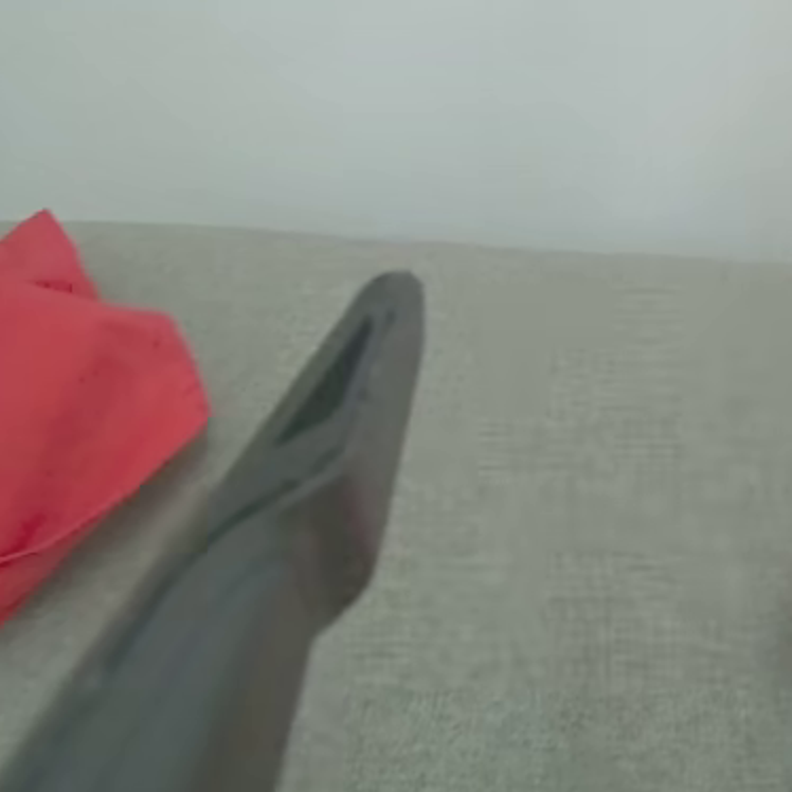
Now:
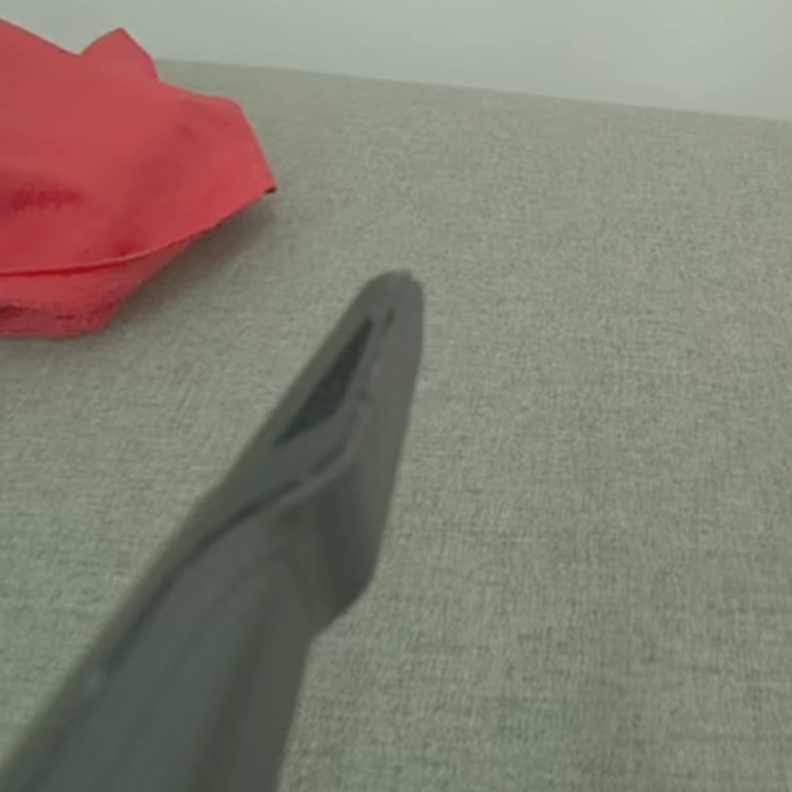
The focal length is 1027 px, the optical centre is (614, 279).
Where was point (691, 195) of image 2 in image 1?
[674, 387]
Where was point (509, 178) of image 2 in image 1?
[474, 376]
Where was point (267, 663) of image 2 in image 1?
on the gripper
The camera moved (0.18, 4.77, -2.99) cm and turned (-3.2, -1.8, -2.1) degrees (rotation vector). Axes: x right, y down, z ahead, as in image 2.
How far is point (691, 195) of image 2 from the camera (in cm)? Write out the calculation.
Same point in image 1: (674, 387)
Lens distortion: small
Corrected for the turn = (674, 387) rotated by (3.2, 1.8, 2.1) degrees = (703, 332)
Disparity in y = 332 − 195 = 137 px
Pixels from centre = 332 − 279 = 53 px
Depth = (focal length × move down − pixels from centre × move ahead) / disparity = (1027 × 4.77 − 53 × (-2.99)) / 137 = (4898.79 − (-158.47)) / 137 = 5057.26 / 137 = 36.9 cm
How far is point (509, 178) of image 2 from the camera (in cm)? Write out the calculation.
Same point in image 1: (474, 376)
Lens distortion: small
Corrected for the turn = (474, 376) rotated by (3.2, 1.8, 2.1) degrees = (505, 314)
Disparity in y = 314 − 178 = 136 px
Pixels from centre = 314 − 279 = 35 px
Depth = (focal length × move down − pixels from centre × move ahead) / disparity = (1027 × 4.77 − 35 × (-2.99)) / 136 = (4898.79 − (-104.65)) / 136 = 5003.44 / 136 = 36.8 cm
